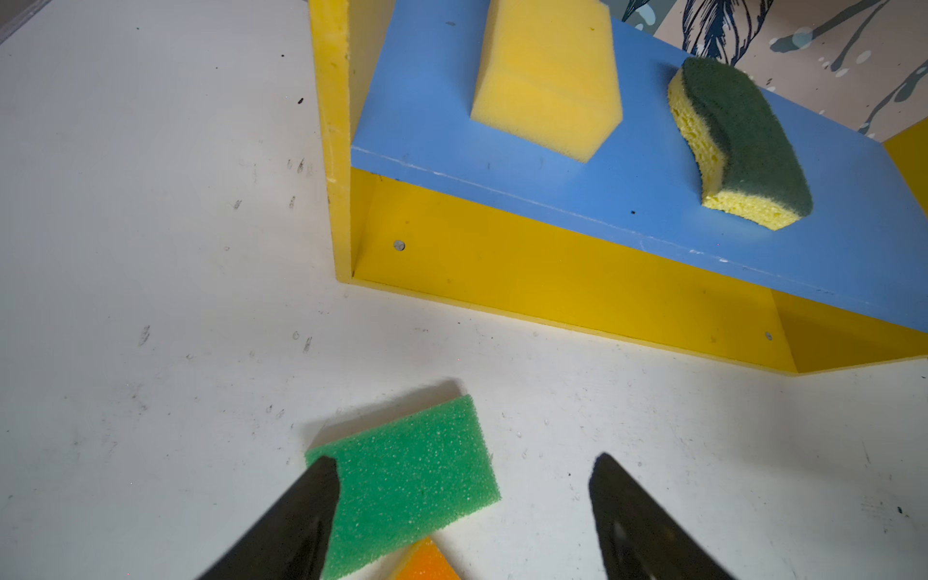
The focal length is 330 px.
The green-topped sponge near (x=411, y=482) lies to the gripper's left.
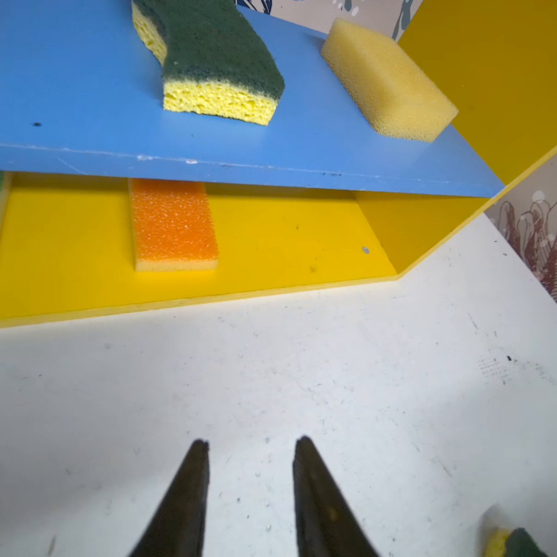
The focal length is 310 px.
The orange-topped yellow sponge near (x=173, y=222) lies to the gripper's left.
